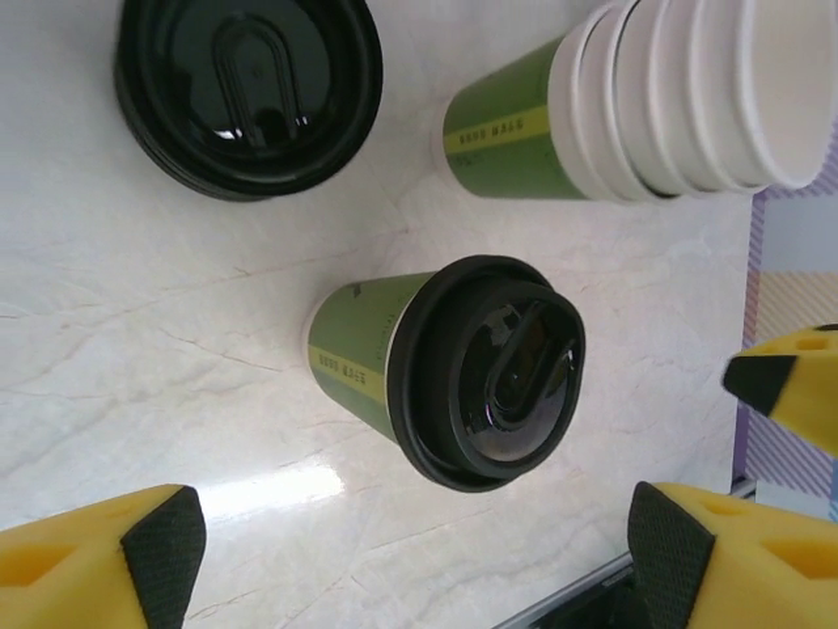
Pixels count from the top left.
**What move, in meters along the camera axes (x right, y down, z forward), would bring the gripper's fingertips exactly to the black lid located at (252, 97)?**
-0.062, -0.118, 0.102

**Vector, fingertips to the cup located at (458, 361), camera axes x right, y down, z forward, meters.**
0.014, -0.021, 0.072

